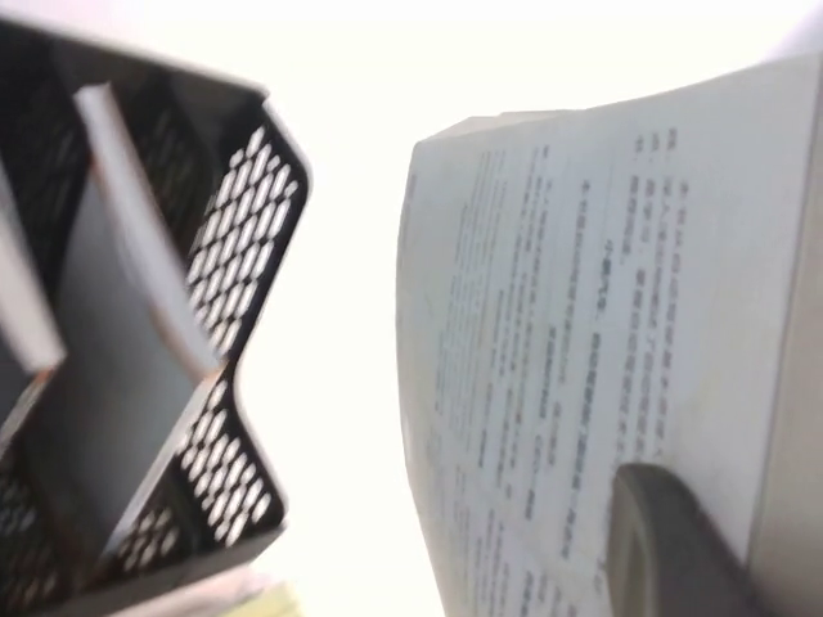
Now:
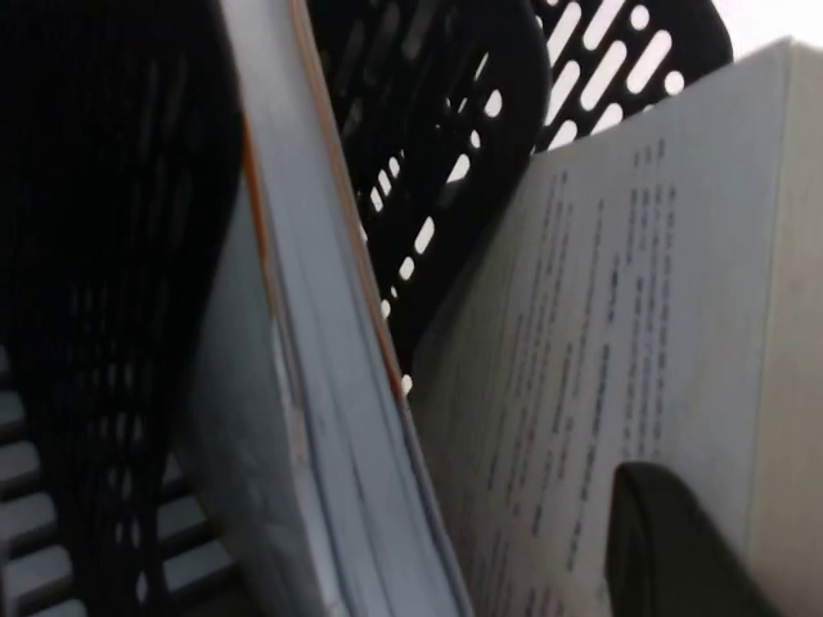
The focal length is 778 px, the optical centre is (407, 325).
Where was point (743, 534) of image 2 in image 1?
on the gripper
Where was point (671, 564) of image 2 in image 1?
on the gripper
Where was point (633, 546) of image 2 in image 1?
on the gripper
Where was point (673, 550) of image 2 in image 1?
on the gripper
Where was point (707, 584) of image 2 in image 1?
on the gripper
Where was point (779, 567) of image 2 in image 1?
on the gripper
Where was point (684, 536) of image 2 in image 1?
on the gripper
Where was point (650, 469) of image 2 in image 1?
on the gripper
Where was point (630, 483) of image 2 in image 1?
on the gripper
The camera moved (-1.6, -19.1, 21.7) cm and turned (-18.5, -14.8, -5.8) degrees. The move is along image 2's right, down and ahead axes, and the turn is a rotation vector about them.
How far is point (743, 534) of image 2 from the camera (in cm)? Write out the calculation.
Same point in image 1: it moves with the camera, so can't triangulate
Estimated depth ≈ 9.2 cm
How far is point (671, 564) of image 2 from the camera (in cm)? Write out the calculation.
Same point in image 1: it moves with the camera, so can't triangulate
Estimated depth ≈ 8.2 cm
